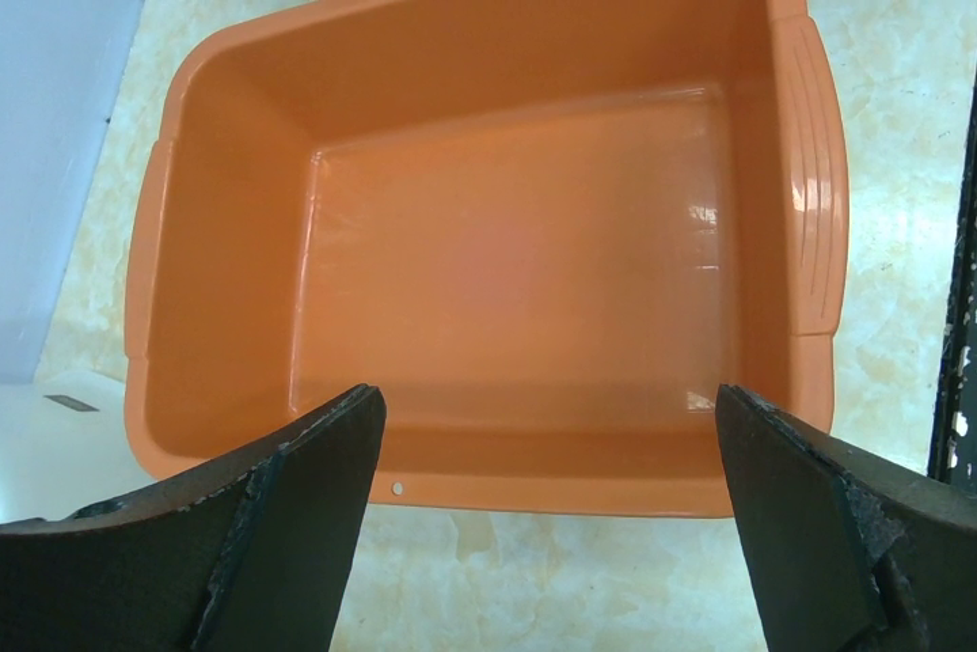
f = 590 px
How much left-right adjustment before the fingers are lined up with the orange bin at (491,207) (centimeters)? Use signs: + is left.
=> 3.9
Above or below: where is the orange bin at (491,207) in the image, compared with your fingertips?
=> above
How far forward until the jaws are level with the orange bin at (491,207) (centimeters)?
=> 24.2
